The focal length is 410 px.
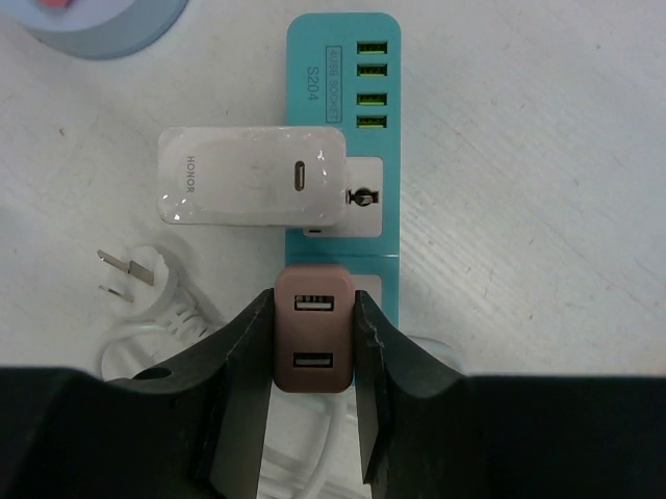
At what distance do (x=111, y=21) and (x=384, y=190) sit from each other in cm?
14.1

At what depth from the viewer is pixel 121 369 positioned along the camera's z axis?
213 mm

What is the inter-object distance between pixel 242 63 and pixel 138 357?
0.159 meters

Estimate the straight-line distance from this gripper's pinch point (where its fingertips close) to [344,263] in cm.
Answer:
2.5

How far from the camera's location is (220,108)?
0.663 ft

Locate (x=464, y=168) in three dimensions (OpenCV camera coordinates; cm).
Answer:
(6.4, -4.2, 19.9)

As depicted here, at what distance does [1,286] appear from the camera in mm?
213

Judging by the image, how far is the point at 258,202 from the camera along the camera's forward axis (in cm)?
11.3

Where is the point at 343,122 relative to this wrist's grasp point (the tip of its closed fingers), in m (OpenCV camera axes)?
(0.011, -0.071, 0.017)

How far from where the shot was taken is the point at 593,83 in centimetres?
19.3

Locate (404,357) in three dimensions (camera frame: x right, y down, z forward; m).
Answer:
(0.015, 0.022, 0.087)

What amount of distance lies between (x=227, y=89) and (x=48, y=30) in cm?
7.7

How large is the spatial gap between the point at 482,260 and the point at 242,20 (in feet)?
0.548

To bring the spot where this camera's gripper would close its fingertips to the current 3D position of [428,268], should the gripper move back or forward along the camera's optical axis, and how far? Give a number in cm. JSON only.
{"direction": "forward", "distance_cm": 5.3}

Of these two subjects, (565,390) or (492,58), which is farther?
(492,58)

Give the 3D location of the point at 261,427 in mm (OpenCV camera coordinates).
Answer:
(-22, 54, 126)

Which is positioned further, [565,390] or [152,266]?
[152,266]

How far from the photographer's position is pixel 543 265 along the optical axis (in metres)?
0.200

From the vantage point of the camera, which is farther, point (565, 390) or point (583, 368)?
point (583, 368)

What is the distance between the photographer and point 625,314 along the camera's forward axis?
0.200 meters

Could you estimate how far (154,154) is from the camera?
0.673ft

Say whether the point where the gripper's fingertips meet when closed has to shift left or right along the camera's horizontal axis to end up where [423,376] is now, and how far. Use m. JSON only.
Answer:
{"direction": "right", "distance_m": 0.023}

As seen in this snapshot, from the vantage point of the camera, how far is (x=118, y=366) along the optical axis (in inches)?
8.40

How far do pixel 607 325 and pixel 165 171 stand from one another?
211 mm
